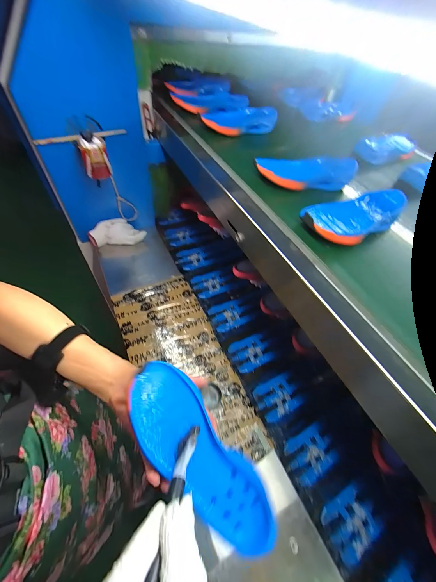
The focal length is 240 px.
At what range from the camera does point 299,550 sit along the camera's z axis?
0.463 metres

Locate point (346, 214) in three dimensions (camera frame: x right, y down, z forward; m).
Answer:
(0.235, -0.140, 0.433)

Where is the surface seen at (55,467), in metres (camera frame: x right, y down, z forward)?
(-0.200, 0.218, 0.292)

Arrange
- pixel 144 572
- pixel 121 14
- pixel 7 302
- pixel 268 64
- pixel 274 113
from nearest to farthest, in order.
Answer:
1. pixel 144 572
2. pixel 7 302
3. pixel 121 14
4. pixel 274 113
5. pixel 268 64

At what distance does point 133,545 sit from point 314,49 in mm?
1139

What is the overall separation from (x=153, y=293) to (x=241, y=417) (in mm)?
433

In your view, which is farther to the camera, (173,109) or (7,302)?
(173,109)

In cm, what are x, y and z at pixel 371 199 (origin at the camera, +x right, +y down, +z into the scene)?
(30.0, -18.0, 46.3)

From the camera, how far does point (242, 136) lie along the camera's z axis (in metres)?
0.629

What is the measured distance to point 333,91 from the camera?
2.805 feet

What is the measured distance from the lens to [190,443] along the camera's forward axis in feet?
0.885

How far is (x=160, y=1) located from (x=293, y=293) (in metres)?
0.756

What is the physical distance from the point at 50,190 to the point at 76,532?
0.839m

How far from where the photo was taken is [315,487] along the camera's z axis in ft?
2.239

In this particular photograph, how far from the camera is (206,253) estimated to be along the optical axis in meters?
0.919

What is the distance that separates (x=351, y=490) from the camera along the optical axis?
54.7 centimetres

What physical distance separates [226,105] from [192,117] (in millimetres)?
108

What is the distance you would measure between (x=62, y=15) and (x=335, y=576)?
1284 millimetres

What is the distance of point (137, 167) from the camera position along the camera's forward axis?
2.662ft

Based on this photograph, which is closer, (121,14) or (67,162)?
(121,14)

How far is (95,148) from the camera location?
59.9 centimetres

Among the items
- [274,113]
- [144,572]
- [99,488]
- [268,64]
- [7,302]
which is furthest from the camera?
[268,64]
